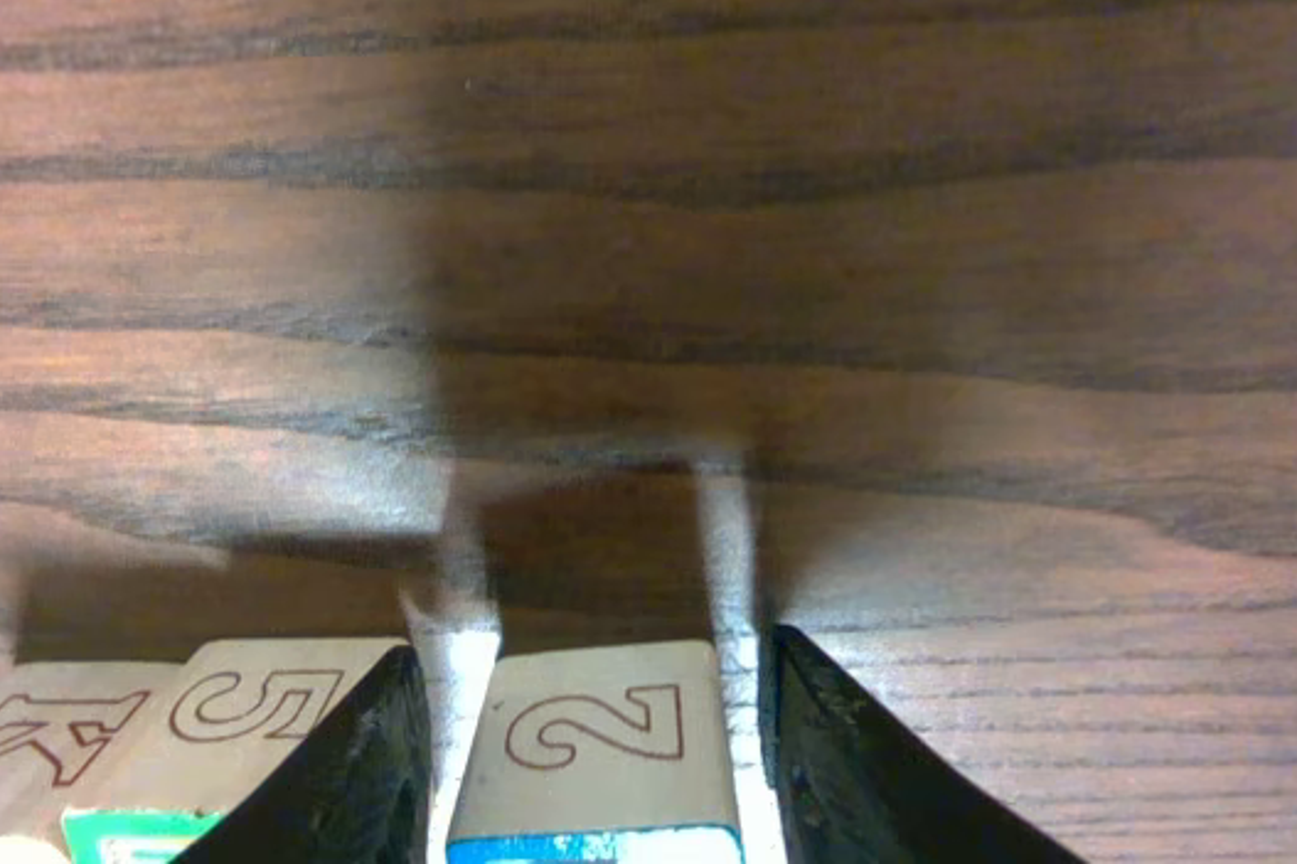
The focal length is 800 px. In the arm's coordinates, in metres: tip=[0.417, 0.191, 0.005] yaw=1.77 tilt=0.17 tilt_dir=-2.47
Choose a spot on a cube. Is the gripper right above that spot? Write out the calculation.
Cube: pixel (596, 781)
Where the gripper would land: (573, 710)
Offset right in the image ≈ 0.004 m
Offset up in the image ≈ 0.000 m
Image right, in the arm's axes = (cos(yaw), sin(yaw)) = (cos(1.77), sin(1.77)) = (-0.198, 0.980)
Image up, in the arm's axes = (-sin(yaw), cos(yaw)) = (-0.980, -0.198)
Move = offset right × image right + offset up × image up = 0.004 × (-0.198, 0.980) + 0.000 × (-0.980, -0.198) = (-0.001, 0.004) m
New position = tip + move = (0.417, 0.191) + (-0.001, 0.004) = (0.416, 0.195) m
Distance to move = √((-0.001)² + 0.004²) = 0.004 m
Lined up (within 0.02 m)? 0.004 < 0.02, so yes
